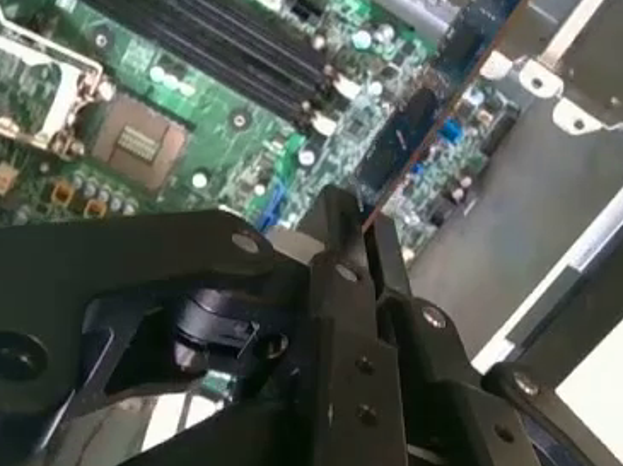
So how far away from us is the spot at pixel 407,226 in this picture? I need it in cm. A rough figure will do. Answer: Around 36 centimeters
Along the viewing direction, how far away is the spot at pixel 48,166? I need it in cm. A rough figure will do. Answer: Around 35 centimeters
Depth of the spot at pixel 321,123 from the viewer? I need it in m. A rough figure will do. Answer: Around 0.32 meters
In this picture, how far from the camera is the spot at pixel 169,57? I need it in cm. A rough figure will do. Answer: Around 33 centimeters
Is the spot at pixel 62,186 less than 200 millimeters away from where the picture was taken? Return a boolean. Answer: False
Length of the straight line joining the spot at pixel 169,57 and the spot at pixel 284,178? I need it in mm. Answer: Around 82 millimeters
